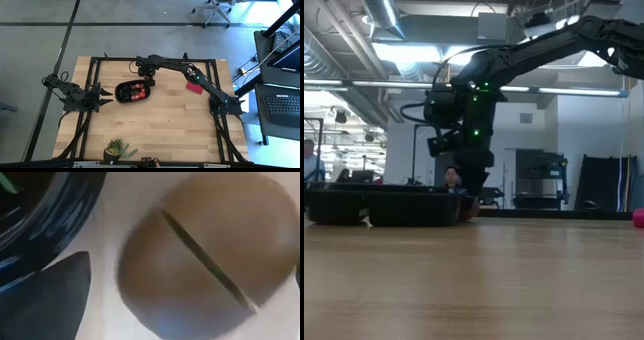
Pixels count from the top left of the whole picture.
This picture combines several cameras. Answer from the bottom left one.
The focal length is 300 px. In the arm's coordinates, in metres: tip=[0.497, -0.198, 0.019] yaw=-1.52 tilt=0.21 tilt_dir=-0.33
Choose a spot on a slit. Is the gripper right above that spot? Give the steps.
Slit: pixel (211, 265)
Where the gripper would land: (187, 269)
Error right in the image ≈ 0.004 m
Error up in the image ≈ 0.007 m
Image right, in the arm's axes = (cos(yaw), sin(yaw)) = (cos(-1.52), sin(-1.52)) = (0.051, -0.999)
Image up, in the arm's axes = (-sin(yaw), cos(yaw)) = (0.999, 0.051)
Move = error right × image right + error up × image up = 0.004 × (0.051, -0.999) + 0.007 × (0.999, 0.051) = (0.007, -0.004) m
New position = tip + move = (0.497, -0.198) + (0.007, -0.004) = (0.504, -0.202) m
Distance to move = √(0.007² + (-0.004)²) = 0.008 m
Lined up (within 0.02 m)? 0.008 < 0.02, so yes
